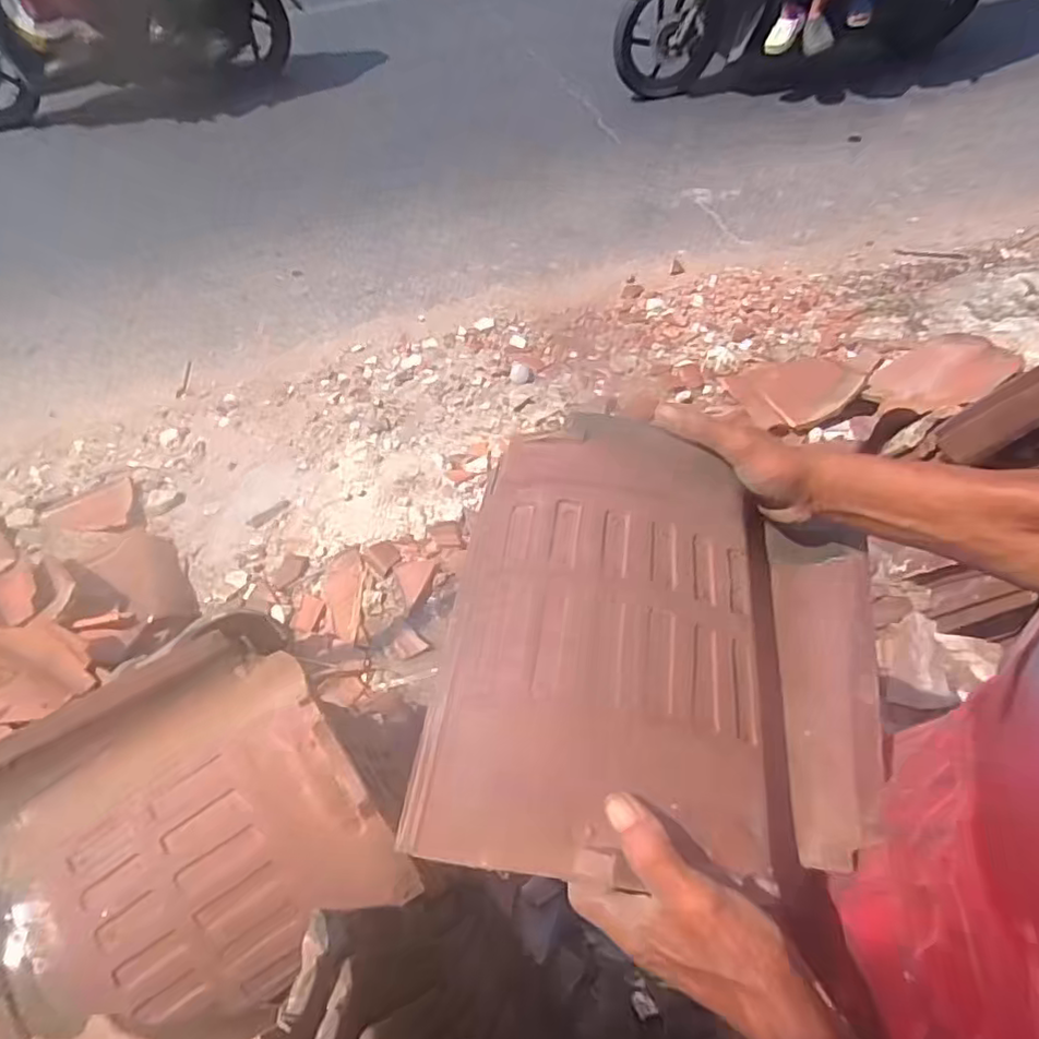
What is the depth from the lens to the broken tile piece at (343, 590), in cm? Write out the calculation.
Edges: (349, 548), (341, 642)
Actual size parallel to the image plane ~ 21.9 cm
Size in the image = sqrt((349 - 341)**2 + (642 - 548)**2) = 94 px
Focal length ~ 660 px
Depth = focal length * actual size / size in the image = 660 * 21.9 / 94 = 153.8 cm
